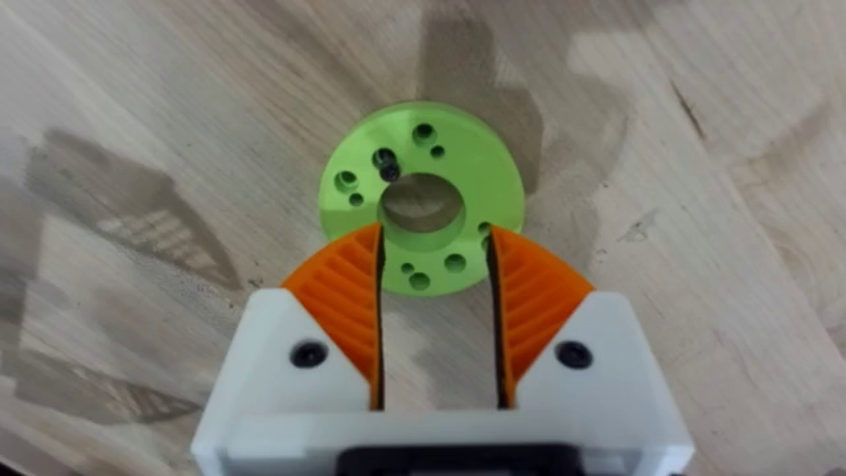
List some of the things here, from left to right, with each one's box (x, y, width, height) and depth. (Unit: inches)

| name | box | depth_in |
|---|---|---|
| black screw | [289, 341, 39, 28] | 4.5 |
| green plastic ring | [319, 102, 206, 194] | 7.6 |
| black screw | [379, 163, 22, 19] | 7.6 |
| black screw | [555, 341, 39, 29] | 4.5 |

